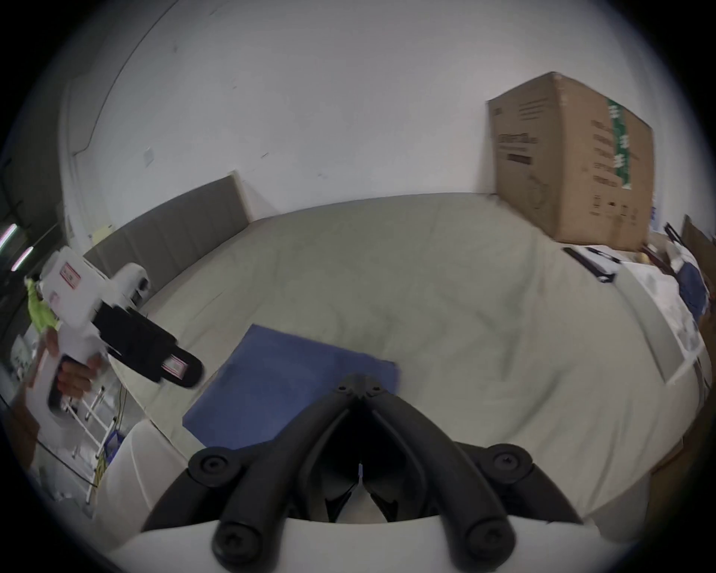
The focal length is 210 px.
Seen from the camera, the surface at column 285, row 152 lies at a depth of 39.9 in.
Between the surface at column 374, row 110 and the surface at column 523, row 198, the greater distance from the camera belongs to the surface at column 374, row 110.
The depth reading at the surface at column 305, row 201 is 46.5 in.
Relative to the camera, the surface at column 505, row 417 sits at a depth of 6.5 in.
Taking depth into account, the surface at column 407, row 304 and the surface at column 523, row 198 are 27.4 in apart.
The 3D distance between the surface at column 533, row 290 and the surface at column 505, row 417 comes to 9.8 in.
